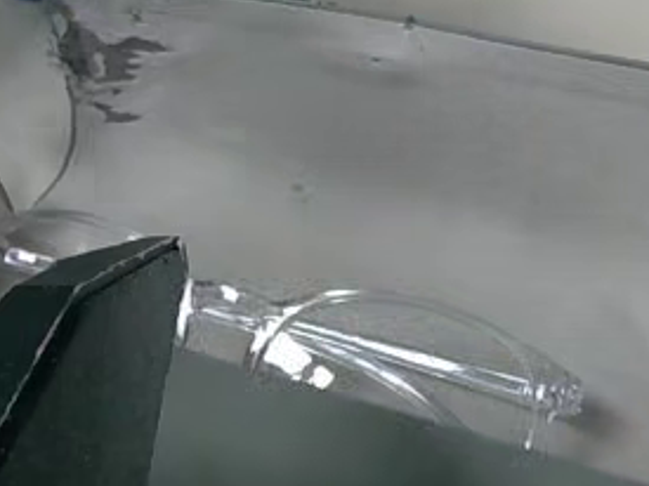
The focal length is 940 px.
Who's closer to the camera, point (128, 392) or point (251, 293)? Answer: Point (128, 392)
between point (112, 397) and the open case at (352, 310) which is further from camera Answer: The open case at (352, 310)
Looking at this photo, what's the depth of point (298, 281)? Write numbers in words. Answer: Twenty centimetres
